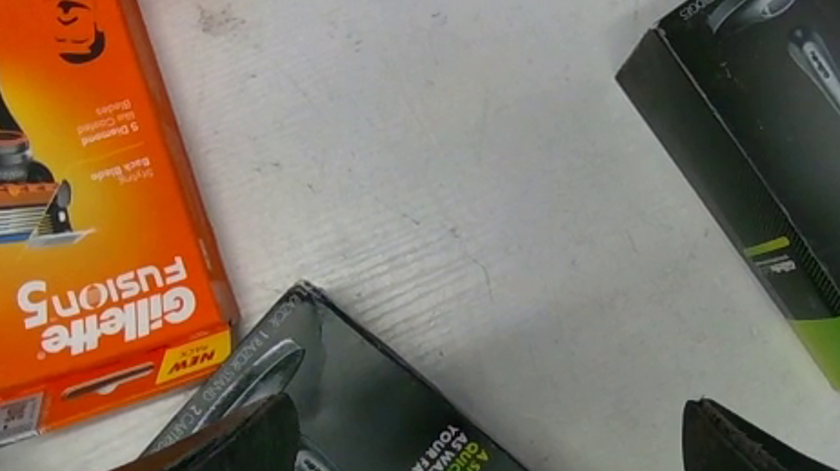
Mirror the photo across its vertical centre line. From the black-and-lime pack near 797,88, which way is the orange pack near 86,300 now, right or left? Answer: Right.
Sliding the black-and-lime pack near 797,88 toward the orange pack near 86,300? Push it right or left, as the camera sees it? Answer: Left.
